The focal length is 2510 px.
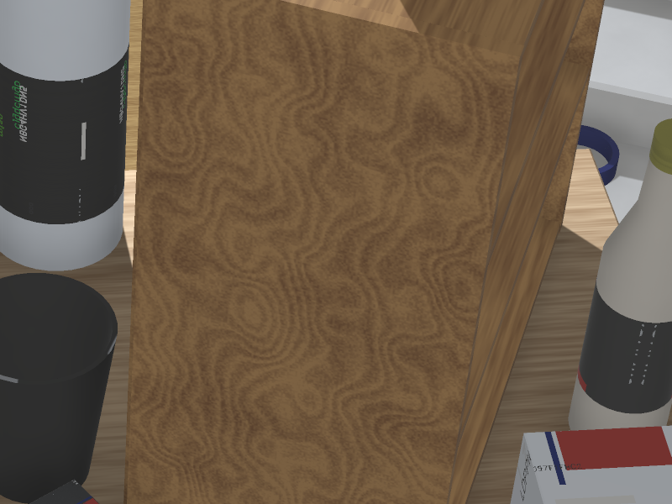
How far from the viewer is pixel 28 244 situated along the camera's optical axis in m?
1.60

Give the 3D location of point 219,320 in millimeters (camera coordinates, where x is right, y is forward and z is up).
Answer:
(-61, 1315, -36)

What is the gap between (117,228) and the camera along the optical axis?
1629 millimetres

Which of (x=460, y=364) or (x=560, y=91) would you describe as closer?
(x=460, y=364)

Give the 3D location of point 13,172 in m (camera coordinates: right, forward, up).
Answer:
(-0.202, 1.571, 0.050)

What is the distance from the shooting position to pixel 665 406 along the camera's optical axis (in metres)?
1.52

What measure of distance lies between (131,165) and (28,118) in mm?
1351

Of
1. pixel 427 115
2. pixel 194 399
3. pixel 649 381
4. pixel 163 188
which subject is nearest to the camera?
pixel 427 115

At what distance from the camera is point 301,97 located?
3.953 feet

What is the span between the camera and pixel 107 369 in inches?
55.82

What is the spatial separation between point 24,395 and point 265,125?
0.26m

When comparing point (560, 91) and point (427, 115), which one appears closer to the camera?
point (427, 115)

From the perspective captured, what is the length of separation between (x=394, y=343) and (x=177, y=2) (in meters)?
0.22

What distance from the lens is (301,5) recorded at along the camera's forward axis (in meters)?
1.17

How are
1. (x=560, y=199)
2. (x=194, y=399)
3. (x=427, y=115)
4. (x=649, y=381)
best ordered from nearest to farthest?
(x=427, y=115) < (x=194, y=399) < (x=649, y=381) < (x=560, y=199)

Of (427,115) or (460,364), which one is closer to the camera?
(427,115)

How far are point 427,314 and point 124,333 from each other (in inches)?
14.05

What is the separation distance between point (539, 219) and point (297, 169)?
18.58 inches

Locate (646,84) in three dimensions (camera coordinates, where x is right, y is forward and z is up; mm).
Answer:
(336, 2715, 181)

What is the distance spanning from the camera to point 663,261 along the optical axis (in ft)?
4.70

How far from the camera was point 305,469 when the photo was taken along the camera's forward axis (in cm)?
136.9

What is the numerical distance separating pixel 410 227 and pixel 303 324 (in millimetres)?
96

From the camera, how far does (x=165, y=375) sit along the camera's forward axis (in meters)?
1.35
